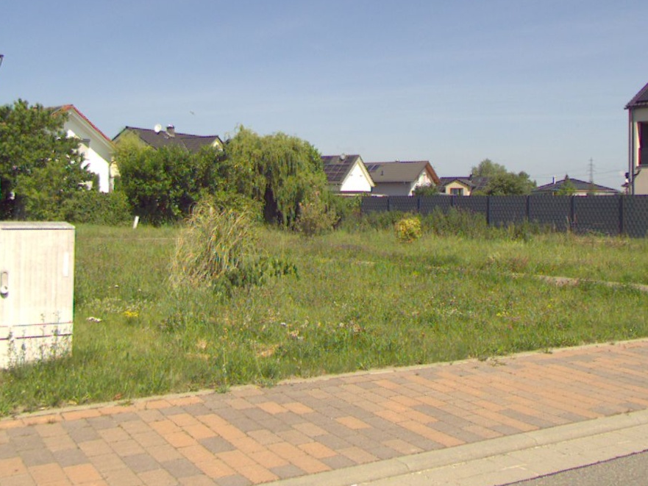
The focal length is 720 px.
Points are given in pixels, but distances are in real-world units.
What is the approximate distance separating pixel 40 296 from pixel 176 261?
5.45 m

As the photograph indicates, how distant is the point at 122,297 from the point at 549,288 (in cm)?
640

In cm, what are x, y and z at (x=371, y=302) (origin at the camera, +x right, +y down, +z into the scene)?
(51, 64, 831)

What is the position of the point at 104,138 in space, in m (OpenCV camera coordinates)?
(-17.44, -7.91, 55.66)

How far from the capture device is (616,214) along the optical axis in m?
37.1

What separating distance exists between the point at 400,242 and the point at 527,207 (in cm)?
2245

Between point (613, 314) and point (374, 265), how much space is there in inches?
239

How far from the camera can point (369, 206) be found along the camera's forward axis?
46.9m

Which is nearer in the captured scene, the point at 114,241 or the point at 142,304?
the point at 142,304

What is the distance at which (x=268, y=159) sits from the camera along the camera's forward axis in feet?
153

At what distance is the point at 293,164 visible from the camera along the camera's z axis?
4713 cm

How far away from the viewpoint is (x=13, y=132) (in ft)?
116

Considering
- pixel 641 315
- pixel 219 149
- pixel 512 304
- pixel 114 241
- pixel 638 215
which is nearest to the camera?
pixel 641 315

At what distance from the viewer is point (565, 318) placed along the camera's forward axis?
27.6ft

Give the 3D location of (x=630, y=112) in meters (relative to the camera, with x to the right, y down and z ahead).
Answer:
(15.80, -6.60, 38.77)

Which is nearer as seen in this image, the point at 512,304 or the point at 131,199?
the point at 512,304

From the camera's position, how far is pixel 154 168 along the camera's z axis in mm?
39662

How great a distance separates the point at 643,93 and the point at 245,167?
22.0 m

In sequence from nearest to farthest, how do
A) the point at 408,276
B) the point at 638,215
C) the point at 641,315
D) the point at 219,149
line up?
the point at 641,315, the point at 408,276, the point at 638,215, the point at 219,149

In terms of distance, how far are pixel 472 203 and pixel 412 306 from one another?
35.3 m

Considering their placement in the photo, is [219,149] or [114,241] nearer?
[114,241]

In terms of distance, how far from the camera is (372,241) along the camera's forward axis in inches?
810

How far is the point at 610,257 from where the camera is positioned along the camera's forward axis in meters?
15.6
